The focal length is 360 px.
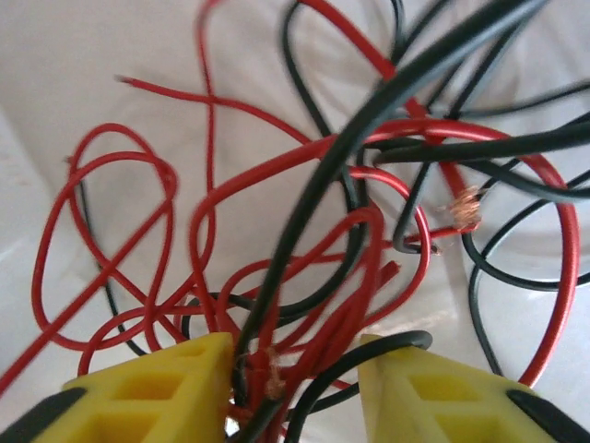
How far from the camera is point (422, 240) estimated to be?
0.13 meters

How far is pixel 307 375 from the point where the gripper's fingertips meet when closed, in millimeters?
14

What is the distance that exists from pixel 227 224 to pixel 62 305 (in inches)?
4.69

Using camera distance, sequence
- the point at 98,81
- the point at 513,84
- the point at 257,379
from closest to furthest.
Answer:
the point at 257,379
the point at 513,84
the point at 98,81

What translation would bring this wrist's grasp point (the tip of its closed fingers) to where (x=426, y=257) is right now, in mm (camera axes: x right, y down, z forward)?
(46, -21, 35)

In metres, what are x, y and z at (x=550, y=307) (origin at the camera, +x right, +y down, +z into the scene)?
(0.091, 0.030, 0.127)

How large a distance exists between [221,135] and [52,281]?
0.443 feet

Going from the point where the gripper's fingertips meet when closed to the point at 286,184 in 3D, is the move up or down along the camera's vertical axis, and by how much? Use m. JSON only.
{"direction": "up", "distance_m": 0.049}

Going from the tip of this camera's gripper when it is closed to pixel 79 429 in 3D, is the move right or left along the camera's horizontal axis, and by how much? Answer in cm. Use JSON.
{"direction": "left", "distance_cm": 3.3}

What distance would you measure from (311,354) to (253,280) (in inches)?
3.26

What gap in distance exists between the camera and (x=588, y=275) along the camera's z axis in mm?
119

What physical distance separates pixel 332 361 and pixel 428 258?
6.6 cm

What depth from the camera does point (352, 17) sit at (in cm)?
12.6

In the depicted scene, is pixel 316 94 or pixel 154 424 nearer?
pixel 154 424

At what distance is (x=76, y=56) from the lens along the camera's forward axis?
6.47 inches

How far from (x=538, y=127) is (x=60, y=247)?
0.22 m

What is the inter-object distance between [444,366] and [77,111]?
0.18 metres

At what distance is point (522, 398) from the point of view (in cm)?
6.2

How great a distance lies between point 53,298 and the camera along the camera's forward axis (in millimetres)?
203

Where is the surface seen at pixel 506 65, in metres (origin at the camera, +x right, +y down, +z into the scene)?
(0.069, -0.050, 0.115)

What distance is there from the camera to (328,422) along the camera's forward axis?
165 millimetres

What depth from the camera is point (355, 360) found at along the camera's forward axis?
0.259 ft

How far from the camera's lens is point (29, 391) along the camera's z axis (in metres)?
0.23

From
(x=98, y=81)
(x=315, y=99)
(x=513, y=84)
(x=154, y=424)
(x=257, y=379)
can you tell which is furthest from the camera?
(x=98, y=81)

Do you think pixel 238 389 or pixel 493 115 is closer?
pixel 238 389

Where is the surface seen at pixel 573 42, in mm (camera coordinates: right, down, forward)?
(85, -54, 109)

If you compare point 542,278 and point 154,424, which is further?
point 542,278
